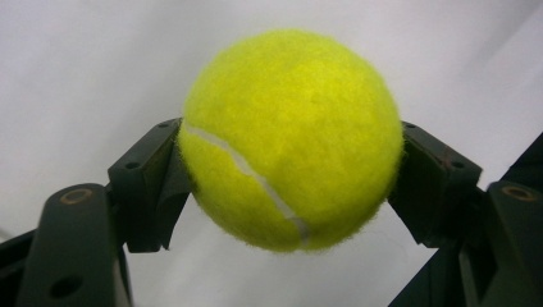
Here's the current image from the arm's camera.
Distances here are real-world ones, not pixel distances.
Query: Length of the straight line joining the spot at (382, 40) and the spot at (251, 123)? Round it. Say it as you would aloud.
Result: fifteen centimetres
Query: How much distance lies between the held tennis ball located at (291, 137) and the spot at (486, 137), point to point? Round it. Say it as you would aloud. Don't guess: give "null" if it isn't shown.
Result: twenty centimetres
Query: How far are the spot at (83, 22) and the spot at (112, 45) from each other? Round it. Say it as you would aloud.
Result: two centimetres
